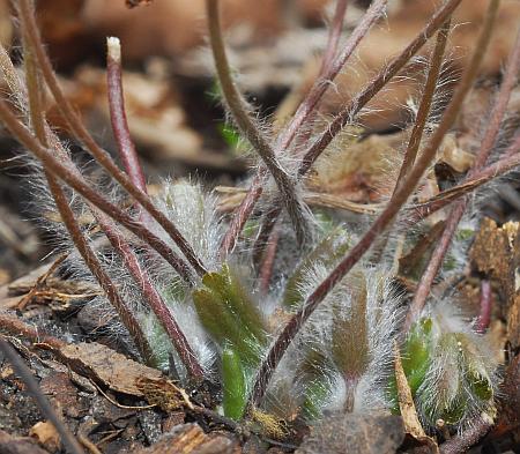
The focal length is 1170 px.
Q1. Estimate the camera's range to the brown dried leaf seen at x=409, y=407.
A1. roughly 14.3 cm

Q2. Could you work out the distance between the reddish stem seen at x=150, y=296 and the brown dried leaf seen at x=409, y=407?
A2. roughly 3.4 cm

